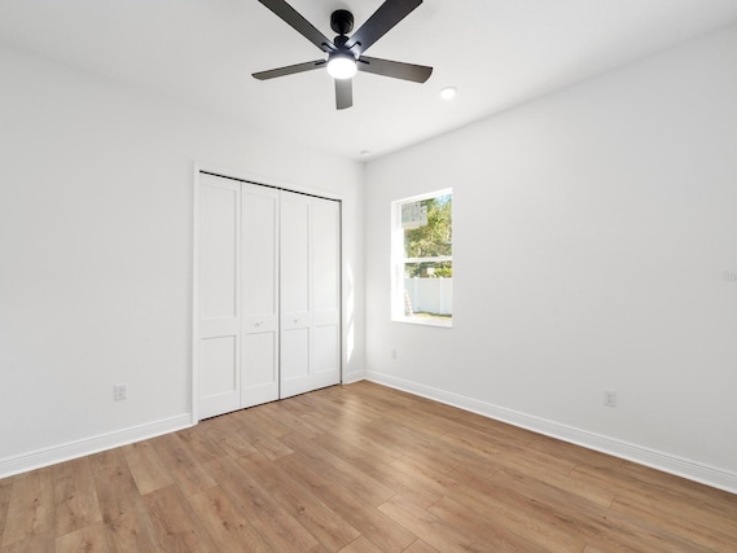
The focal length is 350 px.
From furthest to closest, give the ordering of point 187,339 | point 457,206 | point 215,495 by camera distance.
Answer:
point 457,206, point 187,339, point 215,495

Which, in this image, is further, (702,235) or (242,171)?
(242,171)

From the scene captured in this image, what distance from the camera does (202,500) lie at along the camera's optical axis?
2007 millimetres

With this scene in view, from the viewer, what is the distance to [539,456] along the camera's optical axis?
2568 millimetres

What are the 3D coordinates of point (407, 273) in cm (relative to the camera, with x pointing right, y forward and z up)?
(46, 424, 3)

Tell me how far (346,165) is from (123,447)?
357 cm

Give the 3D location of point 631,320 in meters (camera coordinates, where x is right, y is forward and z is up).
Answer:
(1.86, 2.55, -0.31)

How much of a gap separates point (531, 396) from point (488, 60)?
266 cm

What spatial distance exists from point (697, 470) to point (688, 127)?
2186mm

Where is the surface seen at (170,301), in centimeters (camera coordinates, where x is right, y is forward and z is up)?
(-169, 293, -21)

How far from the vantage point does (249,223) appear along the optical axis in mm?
3464

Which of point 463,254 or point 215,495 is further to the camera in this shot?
point 463,254

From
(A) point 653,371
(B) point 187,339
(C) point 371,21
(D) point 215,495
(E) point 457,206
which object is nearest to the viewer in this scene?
(C) point 371,21

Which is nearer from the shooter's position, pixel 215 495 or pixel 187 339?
pixel 215 495

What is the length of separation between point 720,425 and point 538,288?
135 centimetres

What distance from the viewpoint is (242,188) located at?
3.42 m

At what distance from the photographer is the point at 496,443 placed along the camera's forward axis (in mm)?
2762

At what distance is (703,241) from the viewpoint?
7.51ft

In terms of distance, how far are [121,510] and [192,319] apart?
4.84ft

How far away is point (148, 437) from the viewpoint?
2769 mm

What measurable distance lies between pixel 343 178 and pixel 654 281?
3186 mm

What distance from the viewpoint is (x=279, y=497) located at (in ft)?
6.72

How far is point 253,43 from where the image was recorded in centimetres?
225
